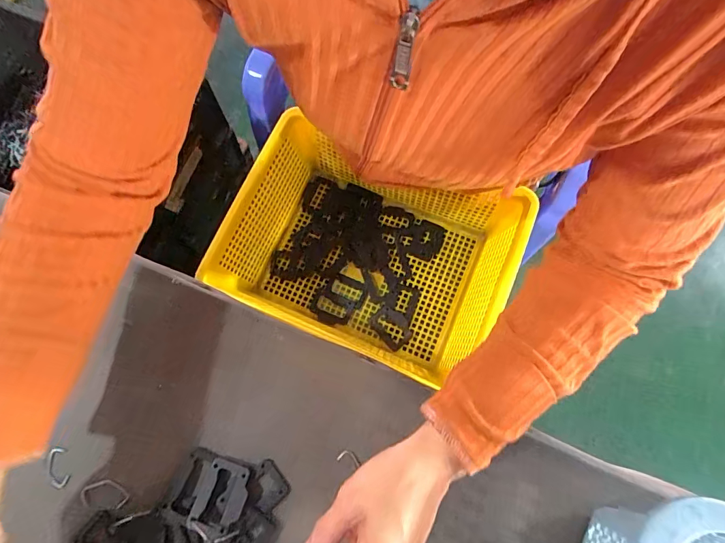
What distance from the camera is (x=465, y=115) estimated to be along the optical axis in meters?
0.240

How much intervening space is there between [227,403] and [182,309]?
9.8cm

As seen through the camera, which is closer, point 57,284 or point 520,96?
point 520,96

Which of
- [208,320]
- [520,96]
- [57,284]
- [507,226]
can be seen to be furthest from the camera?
[507,226]

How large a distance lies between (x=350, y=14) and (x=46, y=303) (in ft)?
0.855

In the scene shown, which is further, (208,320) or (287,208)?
(287,208)

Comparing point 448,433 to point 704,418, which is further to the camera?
point 704,418

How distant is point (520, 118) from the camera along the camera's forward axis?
0.741 ft

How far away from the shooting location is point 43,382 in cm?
26.0

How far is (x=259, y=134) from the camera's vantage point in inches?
24.25

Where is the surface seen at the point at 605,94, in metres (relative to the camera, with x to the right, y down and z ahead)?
(0.117, -0.085, 0.188)

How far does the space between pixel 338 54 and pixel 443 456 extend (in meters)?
0.255

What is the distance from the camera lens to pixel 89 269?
28.2 centimetres

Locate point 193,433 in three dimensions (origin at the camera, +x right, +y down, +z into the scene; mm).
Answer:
(-145, 139, 336)

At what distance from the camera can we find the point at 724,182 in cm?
21.8

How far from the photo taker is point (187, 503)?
315 millimetres

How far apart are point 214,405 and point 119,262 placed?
0.470ft

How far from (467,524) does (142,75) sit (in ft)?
1.307

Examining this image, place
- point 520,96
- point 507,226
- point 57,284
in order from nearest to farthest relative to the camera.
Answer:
1. point 520,96
2. point 57,284
3. point 507,226

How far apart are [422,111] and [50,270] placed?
265 millimetres

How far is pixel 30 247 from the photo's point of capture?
256 mm

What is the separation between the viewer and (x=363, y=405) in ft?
1.145

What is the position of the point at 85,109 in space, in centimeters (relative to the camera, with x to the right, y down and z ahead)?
(-16.9, -9.9, 23.9)
